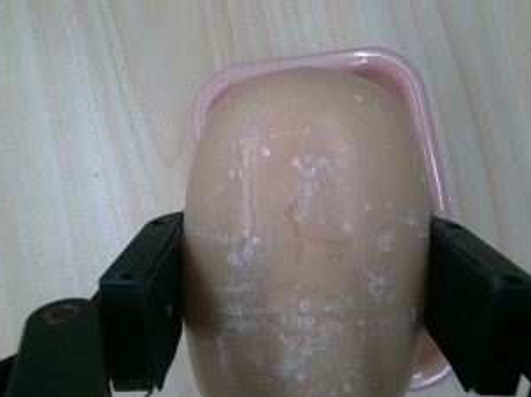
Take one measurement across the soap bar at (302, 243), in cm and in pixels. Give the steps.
Real size ≈ 5.0 cm
Edge pixels: (184, 243), (428, 243)
Size in the image = 428 − 184 = 244 px
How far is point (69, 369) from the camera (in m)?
0.052
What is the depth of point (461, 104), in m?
0.171
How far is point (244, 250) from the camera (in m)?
0.070
